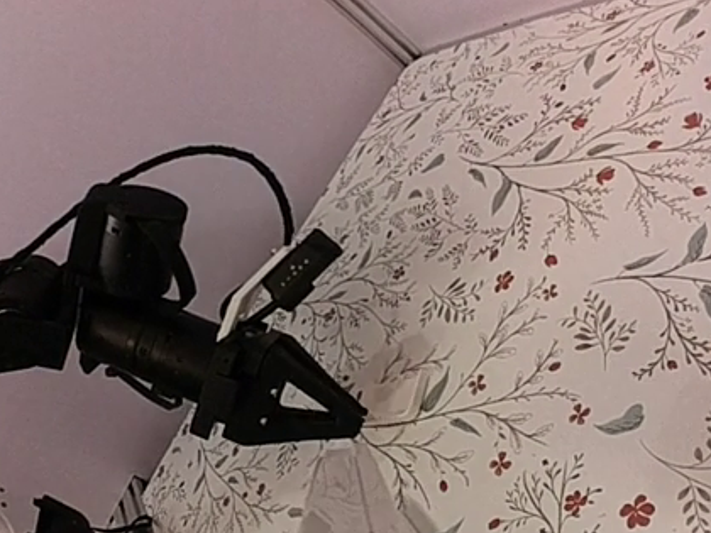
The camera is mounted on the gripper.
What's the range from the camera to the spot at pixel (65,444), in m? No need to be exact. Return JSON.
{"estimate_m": 0.66}
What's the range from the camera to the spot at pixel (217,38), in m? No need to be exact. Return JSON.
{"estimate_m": 0.72}
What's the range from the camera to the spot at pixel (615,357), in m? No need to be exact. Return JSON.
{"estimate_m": 0.29}
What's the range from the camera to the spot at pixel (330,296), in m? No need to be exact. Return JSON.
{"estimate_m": 0.57}
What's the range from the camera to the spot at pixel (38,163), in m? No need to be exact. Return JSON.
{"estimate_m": 0.62}
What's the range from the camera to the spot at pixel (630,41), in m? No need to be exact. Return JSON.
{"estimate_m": 0.43}
